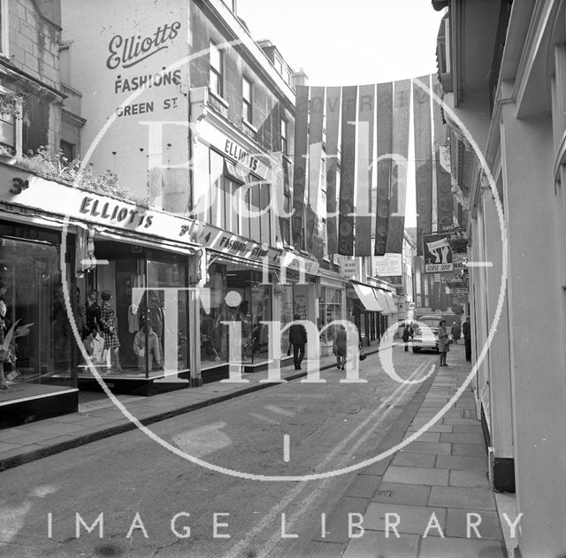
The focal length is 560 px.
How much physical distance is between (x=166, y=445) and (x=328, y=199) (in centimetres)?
909

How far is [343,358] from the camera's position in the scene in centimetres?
1950

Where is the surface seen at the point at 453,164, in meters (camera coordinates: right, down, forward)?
(3.47, -2.34, 11.40)

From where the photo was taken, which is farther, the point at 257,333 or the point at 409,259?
the point at 409,259

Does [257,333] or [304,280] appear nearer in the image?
[257,333]

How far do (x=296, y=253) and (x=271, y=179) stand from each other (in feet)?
10.9

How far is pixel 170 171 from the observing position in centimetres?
1458

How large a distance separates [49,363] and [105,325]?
1.59m

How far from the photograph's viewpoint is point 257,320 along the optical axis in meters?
18.9

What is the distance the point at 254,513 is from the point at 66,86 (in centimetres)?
1347

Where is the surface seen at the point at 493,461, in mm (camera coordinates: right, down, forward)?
(2026, 1757, 5398)

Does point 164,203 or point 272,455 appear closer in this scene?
point 272,455

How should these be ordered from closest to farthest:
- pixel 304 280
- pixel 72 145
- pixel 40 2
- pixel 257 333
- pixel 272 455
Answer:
pixel 272 455, pixel 40 2, pixel 72 145, pixel 257 333, pixel 304 280

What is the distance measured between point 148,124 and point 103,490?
11.0m

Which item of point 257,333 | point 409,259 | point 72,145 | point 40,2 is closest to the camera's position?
point 40,2

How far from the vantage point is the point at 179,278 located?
14.2m

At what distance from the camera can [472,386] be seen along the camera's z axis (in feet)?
44.5

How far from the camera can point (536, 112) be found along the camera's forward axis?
3.44m

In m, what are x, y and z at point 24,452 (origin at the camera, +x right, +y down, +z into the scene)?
(-3.36, 2.25, 7.27)

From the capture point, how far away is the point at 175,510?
527cm

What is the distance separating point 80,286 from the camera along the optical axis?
1317cm

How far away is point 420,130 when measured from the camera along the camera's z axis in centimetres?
1359

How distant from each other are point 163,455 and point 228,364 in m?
8.89
